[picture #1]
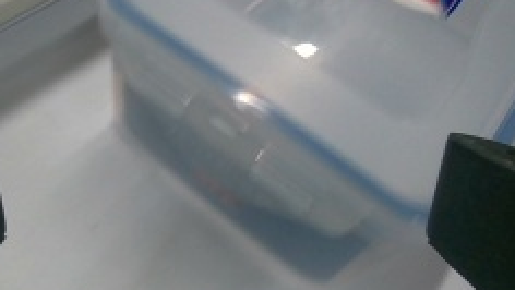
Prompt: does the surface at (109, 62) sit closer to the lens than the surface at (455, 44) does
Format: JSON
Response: {"estimate": false}

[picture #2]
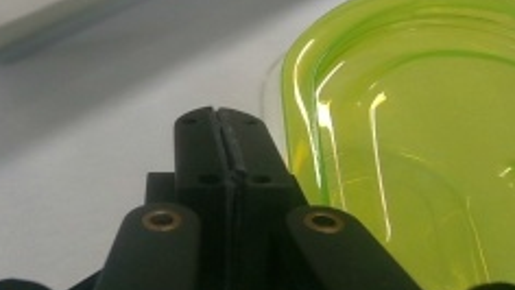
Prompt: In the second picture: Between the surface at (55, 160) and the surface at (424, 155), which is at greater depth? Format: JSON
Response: {"estimate": "surface at (424, 155)"}

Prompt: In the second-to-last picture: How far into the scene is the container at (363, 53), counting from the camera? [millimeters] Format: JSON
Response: {"estimate_mm": 150}

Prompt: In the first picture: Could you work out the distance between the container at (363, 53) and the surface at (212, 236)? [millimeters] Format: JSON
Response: {"estimate_mm": 81}

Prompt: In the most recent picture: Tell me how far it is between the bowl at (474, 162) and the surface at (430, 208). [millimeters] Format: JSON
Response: {"estimate_mm": 27}

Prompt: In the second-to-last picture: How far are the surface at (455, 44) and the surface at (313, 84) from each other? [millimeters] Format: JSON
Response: {"estimate_mm": 53}

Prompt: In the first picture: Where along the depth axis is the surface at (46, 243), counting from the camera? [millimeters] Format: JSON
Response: {"estimate_mm": 155}

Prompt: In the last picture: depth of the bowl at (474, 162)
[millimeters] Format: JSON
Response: {"estimate_mm": 178}

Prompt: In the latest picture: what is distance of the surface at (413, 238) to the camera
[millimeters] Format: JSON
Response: {"estimate_mm": 157}

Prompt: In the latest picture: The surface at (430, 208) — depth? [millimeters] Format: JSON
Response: {"estimate_mm": 165}

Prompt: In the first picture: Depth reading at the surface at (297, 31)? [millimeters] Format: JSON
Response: {"estimate_mm": 149}

